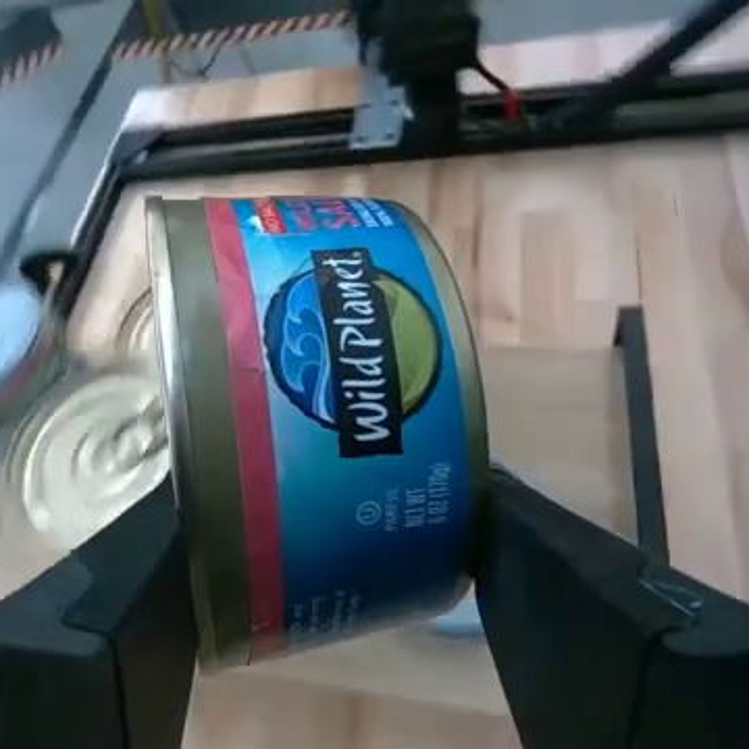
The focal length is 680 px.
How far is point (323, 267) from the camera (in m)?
0.092
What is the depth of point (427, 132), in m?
0.673
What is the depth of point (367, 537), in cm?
8.7
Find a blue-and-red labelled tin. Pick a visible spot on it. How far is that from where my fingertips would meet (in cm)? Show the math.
Where the fingertips would meet: pixel (338, 498), depth ≈ 11.0 cm
Blue-and-red labelled tin: pixel (323, 392), depth ≈ 8.5 cm
Ahead = object depth - fingertip depth = 8.5 - 11.0 = -2.5 cm
Right of the fingertips ≈ -0.4 cm
Down from the fingertips ≈ -1.8 cm
Straight-line distance = √(ahead² + right² + down²) = √((-2.5)² + (-0.4)² + (-1.8)²) = 3.1 cm
